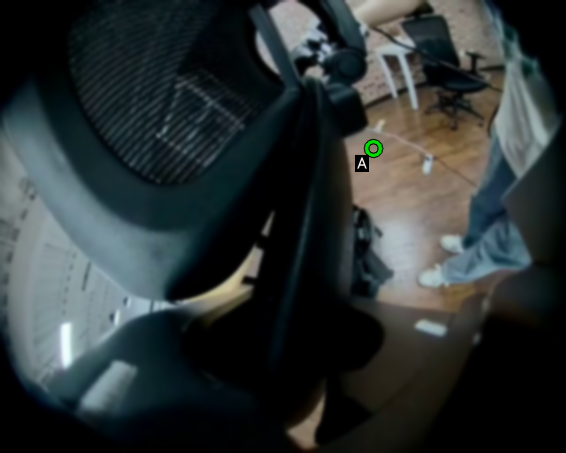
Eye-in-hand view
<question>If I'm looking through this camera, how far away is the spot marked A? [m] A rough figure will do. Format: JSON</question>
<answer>{"answer_m": 1.2}</answer>
